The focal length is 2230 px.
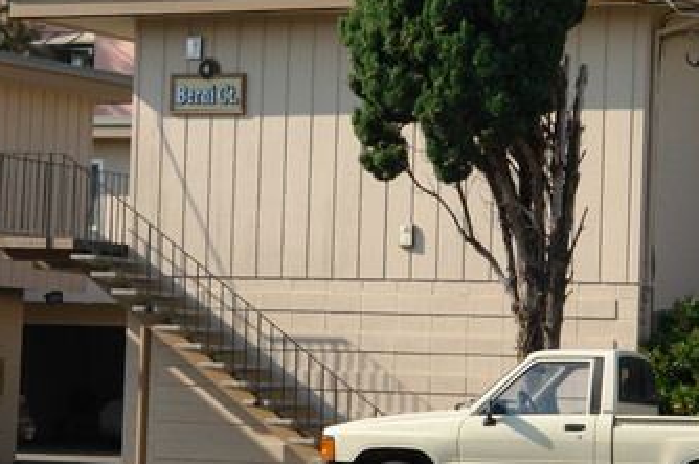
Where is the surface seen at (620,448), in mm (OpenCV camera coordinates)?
(2185, 1746, 17963)

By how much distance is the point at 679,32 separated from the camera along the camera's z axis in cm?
2314

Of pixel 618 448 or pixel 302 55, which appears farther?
pixel 302 55

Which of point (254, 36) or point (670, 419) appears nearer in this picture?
point (670, 419)

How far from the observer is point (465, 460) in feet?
60.4

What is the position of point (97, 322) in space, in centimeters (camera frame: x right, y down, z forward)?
(-432, 156, 3828)

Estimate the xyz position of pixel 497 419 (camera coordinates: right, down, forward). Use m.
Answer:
(1.22, 1.55, 18.43)

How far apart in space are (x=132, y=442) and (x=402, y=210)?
164 inches

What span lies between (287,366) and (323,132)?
8.50ft

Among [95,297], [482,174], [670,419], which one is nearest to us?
[670,419]

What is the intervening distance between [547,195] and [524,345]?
4.90 feet

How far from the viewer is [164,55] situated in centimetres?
2517

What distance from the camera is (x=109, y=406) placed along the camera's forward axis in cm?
4187

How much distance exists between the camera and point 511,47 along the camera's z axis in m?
20.5

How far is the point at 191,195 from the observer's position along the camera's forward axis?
24.9 meters

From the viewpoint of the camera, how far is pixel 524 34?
20.5m

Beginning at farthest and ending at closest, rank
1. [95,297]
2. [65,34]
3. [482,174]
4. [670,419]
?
[65,34] → [95,297] → [482,174] → [670,419]

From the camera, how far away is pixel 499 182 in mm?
21145

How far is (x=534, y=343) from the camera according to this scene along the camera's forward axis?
21.2 metres

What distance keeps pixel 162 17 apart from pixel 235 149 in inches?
70.3

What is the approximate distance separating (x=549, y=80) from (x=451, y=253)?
135 inches

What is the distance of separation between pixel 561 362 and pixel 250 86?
24.0ft
